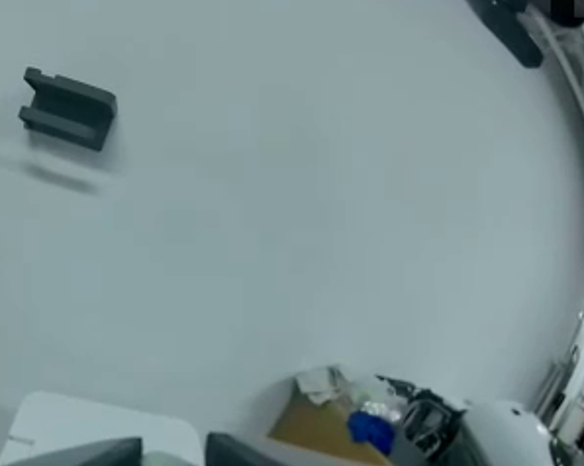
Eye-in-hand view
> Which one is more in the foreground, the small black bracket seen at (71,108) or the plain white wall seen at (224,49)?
The small black bracket.
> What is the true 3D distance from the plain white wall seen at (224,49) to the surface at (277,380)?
87.3 centimeters.
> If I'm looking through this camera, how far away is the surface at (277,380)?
81.9 centimeters.
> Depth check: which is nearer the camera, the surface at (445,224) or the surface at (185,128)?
The surface at (185,128).
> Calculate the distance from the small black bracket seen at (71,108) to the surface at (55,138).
7.4 centimeters.
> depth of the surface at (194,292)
65.5 centimeters.
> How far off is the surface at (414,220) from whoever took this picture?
96.0 centimeters.
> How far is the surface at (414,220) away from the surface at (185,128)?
71.3 centimeters.
